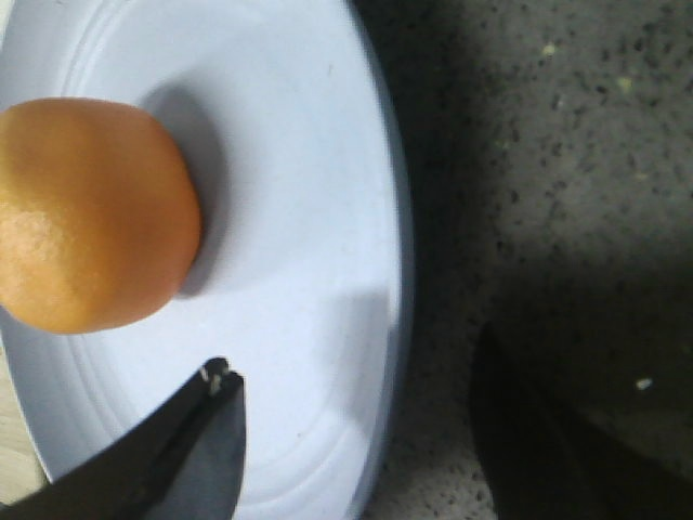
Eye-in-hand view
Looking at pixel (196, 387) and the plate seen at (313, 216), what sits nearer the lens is pixel (196, 387).
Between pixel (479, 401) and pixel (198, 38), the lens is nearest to pixel (479, 401).
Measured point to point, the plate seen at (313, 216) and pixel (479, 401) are 69 mm apart.
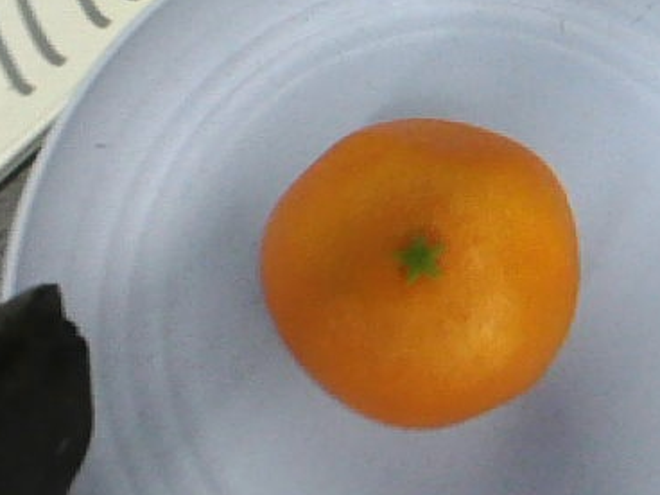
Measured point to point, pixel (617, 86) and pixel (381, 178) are 93 mm apart.
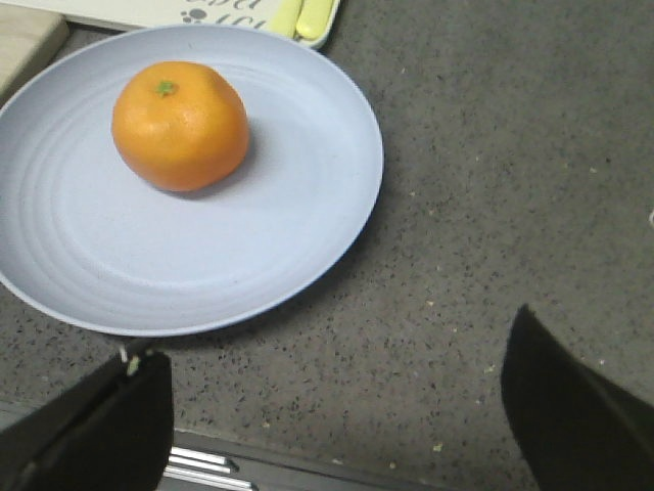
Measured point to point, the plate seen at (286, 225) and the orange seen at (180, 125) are 79 mm apart.
